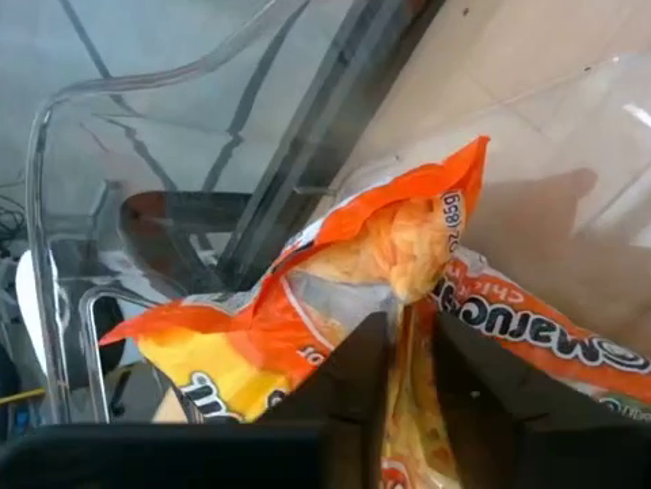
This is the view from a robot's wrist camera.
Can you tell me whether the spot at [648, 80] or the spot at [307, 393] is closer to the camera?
The spot at [307, 393].

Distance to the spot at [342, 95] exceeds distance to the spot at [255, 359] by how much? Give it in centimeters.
Approx. 5 centimetres.

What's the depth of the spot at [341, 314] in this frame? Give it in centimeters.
Approx. 12 centimetres.

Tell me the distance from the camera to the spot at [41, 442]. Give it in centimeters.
Approx. 4 centimetres.

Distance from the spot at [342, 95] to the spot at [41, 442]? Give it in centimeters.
Approx. 16 centimetres.

